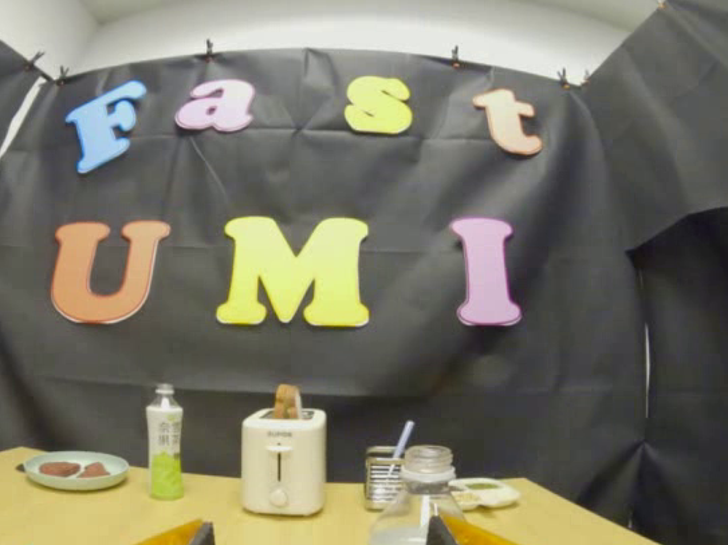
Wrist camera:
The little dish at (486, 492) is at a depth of 0.57 m.
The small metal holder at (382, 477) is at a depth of 0.57 m.
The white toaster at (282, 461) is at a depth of 0.53 m.
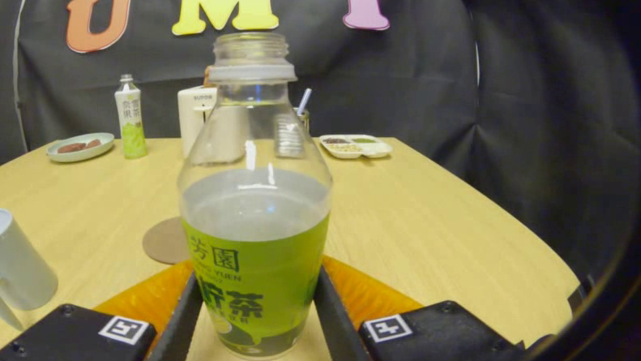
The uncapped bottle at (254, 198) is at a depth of 0.09 m.
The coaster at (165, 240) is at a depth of 0.23 m.
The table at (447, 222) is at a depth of 0.31 m.
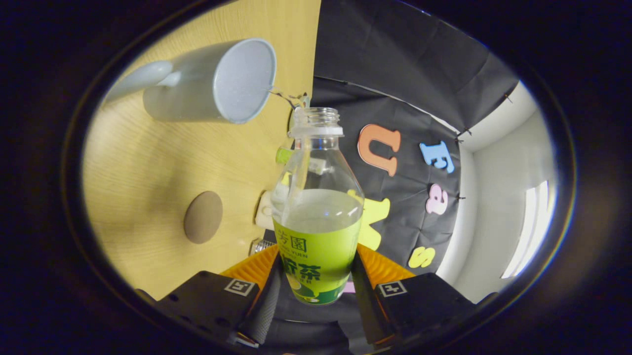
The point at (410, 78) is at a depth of 0.70 m.
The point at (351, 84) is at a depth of 0.91 m.
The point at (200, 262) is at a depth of 0.21 m.
